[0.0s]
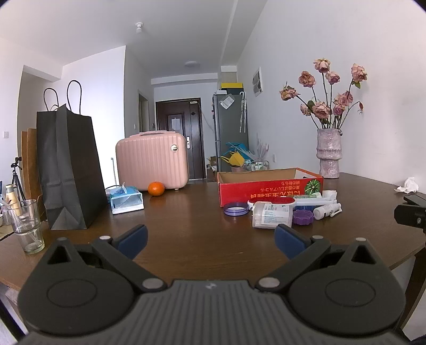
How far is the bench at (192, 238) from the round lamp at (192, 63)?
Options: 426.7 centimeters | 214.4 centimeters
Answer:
426.7 centimeters
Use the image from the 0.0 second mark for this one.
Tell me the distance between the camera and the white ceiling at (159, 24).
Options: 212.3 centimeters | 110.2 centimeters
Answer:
212.3 centimeters
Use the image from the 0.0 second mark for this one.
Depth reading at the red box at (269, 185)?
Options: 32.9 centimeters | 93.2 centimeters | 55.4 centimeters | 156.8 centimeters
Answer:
55.4 centimeters
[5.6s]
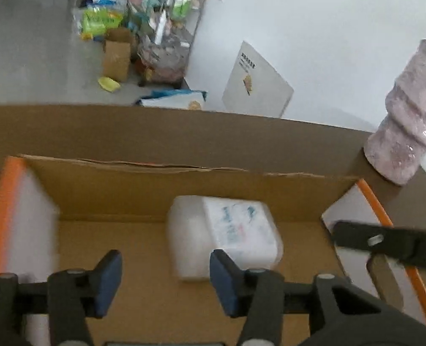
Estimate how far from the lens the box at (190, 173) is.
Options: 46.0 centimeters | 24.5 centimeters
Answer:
24.5 centimeters
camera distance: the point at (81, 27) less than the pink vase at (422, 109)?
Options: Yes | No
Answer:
No
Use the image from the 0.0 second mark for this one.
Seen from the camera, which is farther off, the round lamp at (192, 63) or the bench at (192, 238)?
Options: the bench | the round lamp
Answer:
the round lamp
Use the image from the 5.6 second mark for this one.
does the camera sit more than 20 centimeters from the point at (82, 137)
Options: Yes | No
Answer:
Yes
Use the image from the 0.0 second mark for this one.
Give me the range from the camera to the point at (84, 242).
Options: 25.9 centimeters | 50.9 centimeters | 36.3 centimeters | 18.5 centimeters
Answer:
36.3 centimeters
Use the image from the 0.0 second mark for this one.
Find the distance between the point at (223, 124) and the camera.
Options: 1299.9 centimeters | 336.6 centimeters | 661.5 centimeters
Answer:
336.6 centimeters
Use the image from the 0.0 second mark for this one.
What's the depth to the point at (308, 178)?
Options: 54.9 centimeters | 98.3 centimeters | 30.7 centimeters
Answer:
54.9 centimeters
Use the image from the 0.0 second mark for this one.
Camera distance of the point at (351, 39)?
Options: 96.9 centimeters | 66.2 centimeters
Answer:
66.2 centimeters
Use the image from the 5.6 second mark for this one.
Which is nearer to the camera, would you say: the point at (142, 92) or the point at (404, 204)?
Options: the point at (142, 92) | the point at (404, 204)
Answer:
the point at (404, 204)
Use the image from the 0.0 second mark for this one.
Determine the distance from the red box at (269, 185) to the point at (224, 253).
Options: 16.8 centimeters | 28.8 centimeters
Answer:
28.8 centimeters
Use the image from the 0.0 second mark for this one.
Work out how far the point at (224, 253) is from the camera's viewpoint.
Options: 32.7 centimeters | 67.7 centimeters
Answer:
32.7 centimeters
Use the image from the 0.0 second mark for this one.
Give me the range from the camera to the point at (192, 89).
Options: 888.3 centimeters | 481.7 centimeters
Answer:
481.7 centimeters
